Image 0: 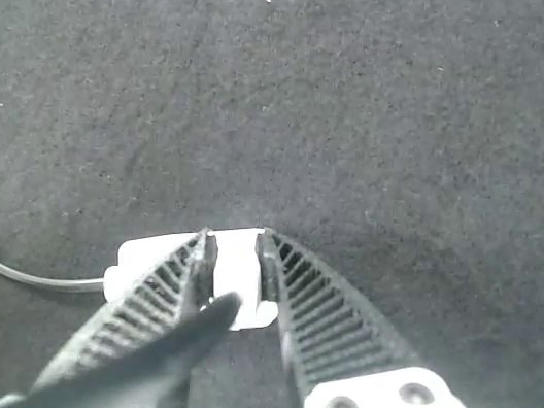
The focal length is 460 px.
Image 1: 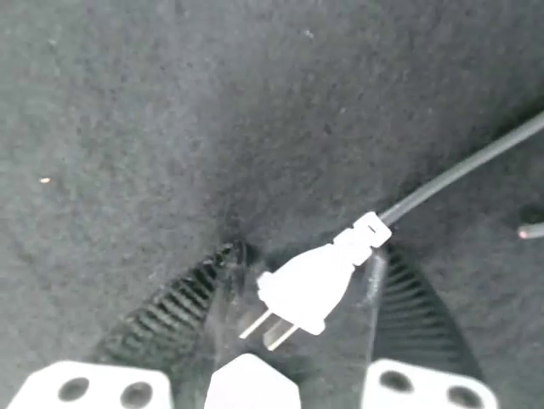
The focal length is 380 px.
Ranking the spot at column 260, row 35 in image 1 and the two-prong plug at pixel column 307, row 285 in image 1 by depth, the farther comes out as the two-prong plug at pixel column 307, row 285 in image 1.
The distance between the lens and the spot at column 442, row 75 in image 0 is 16.4 cm.
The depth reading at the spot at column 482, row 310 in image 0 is 15.4 cm.
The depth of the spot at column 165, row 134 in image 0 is 17.8 cm.
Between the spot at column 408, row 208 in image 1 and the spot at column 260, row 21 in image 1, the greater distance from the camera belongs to the spot at column 408, row 208 in image 1.
